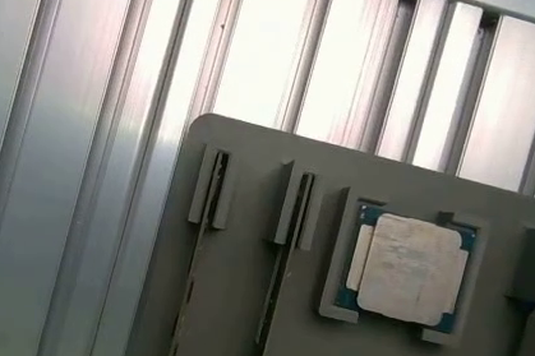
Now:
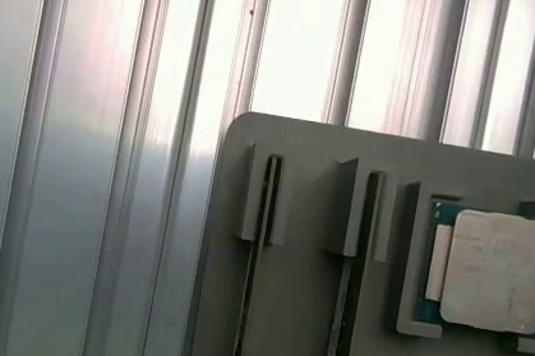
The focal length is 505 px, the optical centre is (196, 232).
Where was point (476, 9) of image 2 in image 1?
[417, 41]
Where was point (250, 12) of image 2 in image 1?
[221, 26]
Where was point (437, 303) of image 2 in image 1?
[355, 292]
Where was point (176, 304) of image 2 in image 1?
[133, 274]
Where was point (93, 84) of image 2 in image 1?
[77, 77]
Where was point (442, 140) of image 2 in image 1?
[377, 153]
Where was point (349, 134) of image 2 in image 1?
[295, 140]
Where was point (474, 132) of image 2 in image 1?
[406, 147]
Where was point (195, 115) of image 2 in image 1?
[164, 112]
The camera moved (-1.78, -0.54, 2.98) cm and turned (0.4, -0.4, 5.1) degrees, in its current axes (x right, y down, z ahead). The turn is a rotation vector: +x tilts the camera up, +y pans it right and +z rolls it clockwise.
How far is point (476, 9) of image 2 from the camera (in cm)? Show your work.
Match in image 1: (417, 41)
Lens distortion: small
With the camera's turn undone = (417, 41) rotated by (-0.4, 0.4, -5.1) degrees = (403, 25)
Shift in x = 403 − 476 = -73 px
Pixels from centre = 403 − 196 = 207 px
Depth = (focal length × move right − pixels from centre × move ahead) ÷ shift = (505 × (-1.78) − 207 × 2.98) ÷ (-73) = (-898.9 − 616.86) ÷ (-73) = -1515.76 ÷ (-73) = 20.8 cm
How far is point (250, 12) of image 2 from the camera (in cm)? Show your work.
Match in image 1: (221, 26)
Lens distortion: small
With the camera's turn undone = (221, 26) rotated by (-0.4, 0.4, -5.1) degrees = (206, 28)
Shift in x = 206 − 250 = -44 px
Pixels from centre = 206 − 196 = 10 px
Depth = (focal length × move right − pixels from centre × move ahead) ÷ shift = (505 × (-1.78) − 10 × 2.98) ÷ (-44) = (-898.9 − 29.8) ÷ (-44) = -928.7 ÷ (-44) = 21.1 cm
